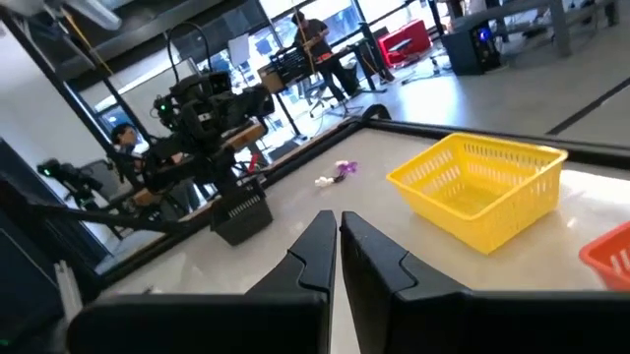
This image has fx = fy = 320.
Can you tell me how I should move the hand, sideways, vertically and forward or back, to get to the orange basket near (604, 254) (inches)? Use a full sentence. For the jaws to reach the orange basket near (604, 254), they need to travel 6.6 inches right, 2.2 inches down and 2.8 inches forward.
State the distance between the gripper fingertips and the yellow basket near (479, 183). Use inches. Reply in plain English. Distance from the fingertips to the yellow basket near (479, 183): 13.2 inches.
